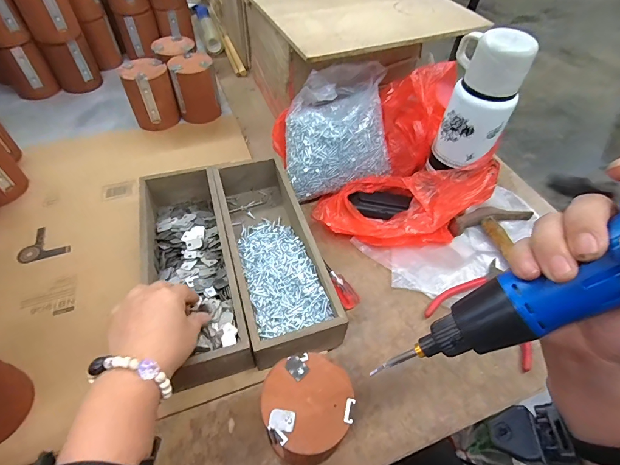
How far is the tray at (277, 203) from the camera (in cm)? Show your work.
Endpoints: (259, 160), (304, 352)
Real span: about 25.4 cm
Span in the image = sqrt((304 - 259)^2 + (352 - 160)^2) = 197 px
Focal length: about 350 px
Distance = focal length * real span / span in the image = 350 * 25.4 / 197 = 45.1 cm
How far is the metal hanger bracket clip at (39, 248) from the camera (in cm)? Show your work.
Endpoints: (16, 259), (69, 246)
Real span: about 7.8 cm
Span in the image = sqrt((69 - 16)^2 + (259 - 246)^2) = 55 px
Distance = focal length * real span / span in the image = 350 * 7.8 / 55 = 49.6 cm
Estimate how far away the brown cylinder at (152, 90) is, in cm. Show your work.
Endpoints: (138, 58), (162, 130)
Real span: about 13.5 cm
Span in the image = sqrt((162 - 138)^2 + (130 - 58)^2) = 76 px
Distance = focal length * real span / span in the image = 350 * 13.5 / 76 = 62.2 cm
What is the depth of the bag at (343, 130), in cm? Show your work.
Endpoints: (335, 65), (335, 191)
Real span: about 20.3 cm
Span in the image = 191 - 65 = 126 px
Distance = focal length * real span / span in the image = 350 * 20.3 / 126 = 56.4 cm
